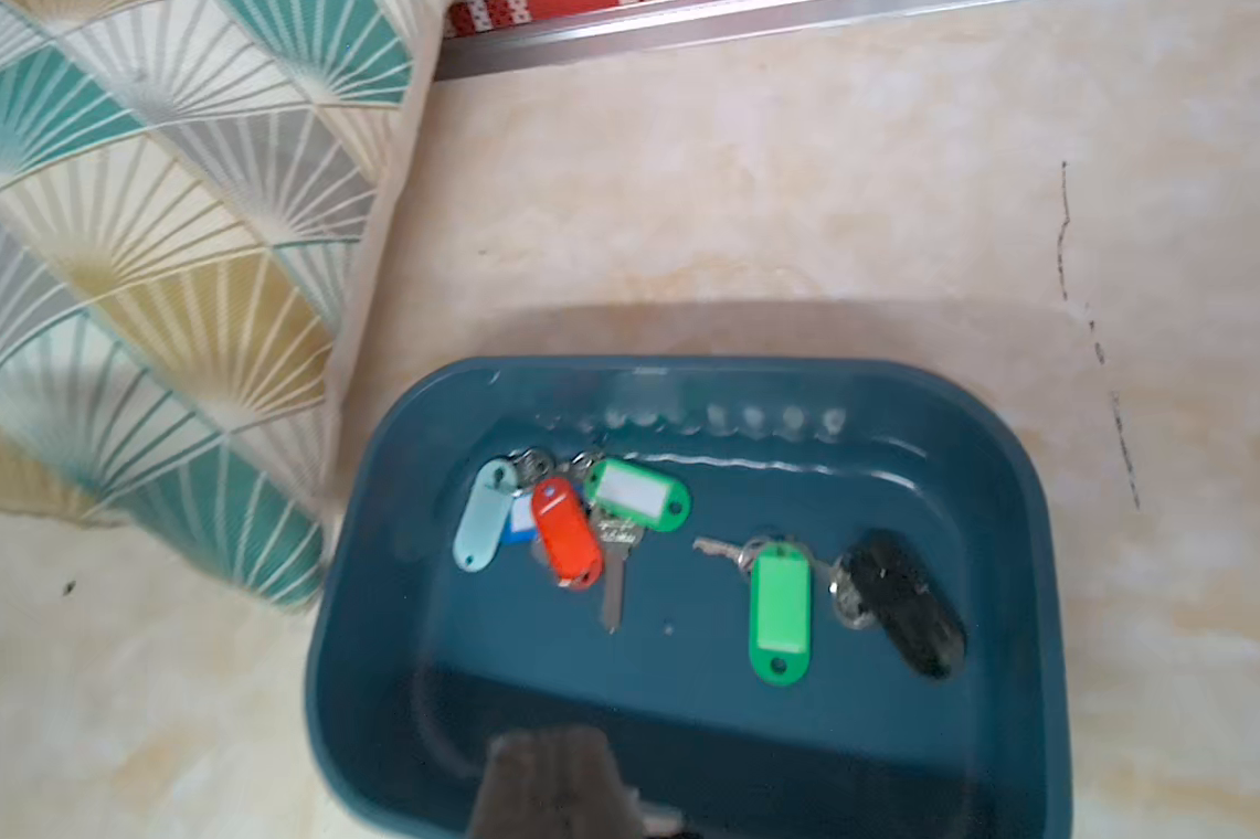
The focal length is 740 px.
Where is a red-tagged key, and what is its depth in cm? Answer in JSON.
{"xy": [561, 522], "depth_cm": 33.1}
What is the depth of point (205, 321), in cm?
30.7
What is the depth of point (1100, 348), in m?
0.295
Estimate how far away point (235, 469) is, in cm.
29.1
